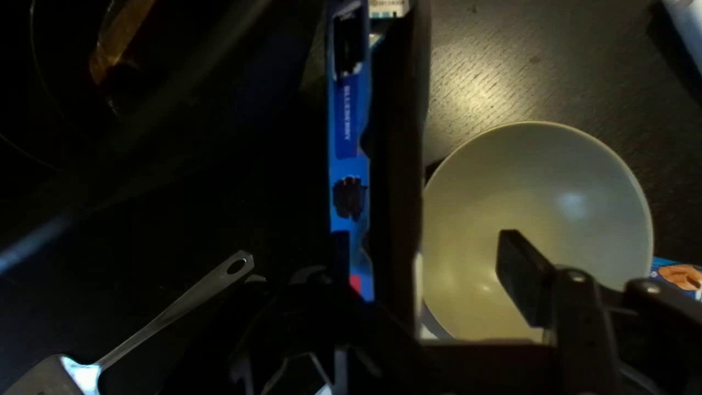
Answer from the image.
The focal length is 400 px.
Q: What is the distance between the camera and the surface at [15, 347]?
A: Approximately 0.323 m.
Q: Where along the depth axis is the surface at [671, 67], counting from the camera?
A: Roughly 0.335 m.
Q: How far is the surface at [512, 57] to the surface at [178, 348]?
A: My estimate is 0.363 m.
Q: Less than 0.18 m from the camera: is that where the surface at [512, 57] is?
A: No.
